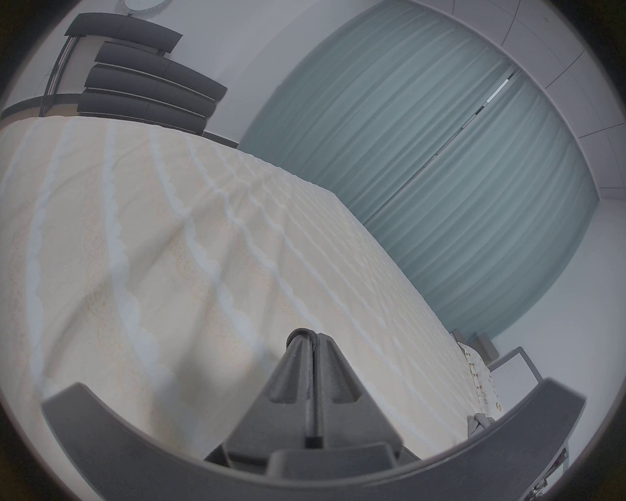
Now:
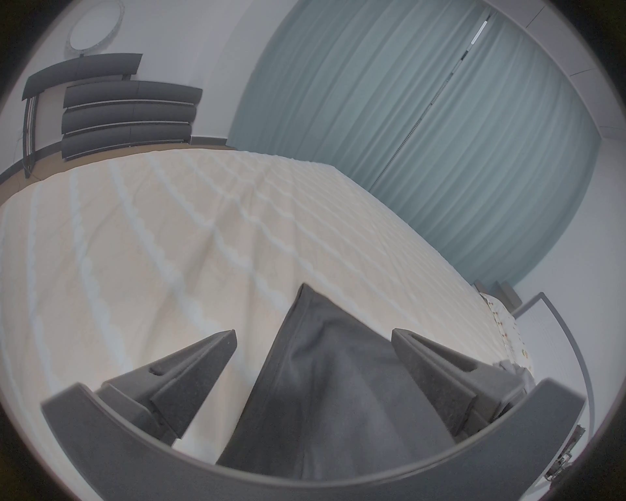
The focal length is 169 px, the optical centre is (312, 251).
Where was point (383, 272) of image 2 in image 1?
[369, 310]
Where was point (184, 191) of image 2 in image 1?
[170, 172]
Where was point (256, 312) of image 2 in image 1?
[209, 335]
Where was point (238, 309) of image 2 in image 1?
[185, 326]
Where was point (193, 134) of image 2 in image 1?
[206, 129]
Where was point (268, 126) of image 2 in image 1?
[280, 141]
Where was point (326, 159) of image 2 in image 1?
[328, 185]
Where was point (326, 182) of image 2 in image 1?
[324, 206]
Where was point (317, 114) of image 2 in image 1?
[329, 141]
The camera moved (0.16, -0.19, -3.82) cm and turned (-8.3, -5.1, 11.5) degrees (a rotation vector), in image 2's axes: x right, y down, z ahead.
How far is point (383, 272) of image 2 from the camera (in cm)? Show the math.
Same point in image 1: (369, 310)
Lens distortion: small
With the camera's turn undone = (369, 310) rotated by (8.3, 5.1, -11.5) degrees = (392, 272)
Shift in x = 392 - 383 = 9 px, too small to triangulate
Depth ≈ 34.3 cm
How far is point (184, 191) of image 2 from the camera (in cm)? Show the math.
Same point in image 1: (170, 172)
Lens distortion: too large to triangulate
Depth ≈ 21.6 cm
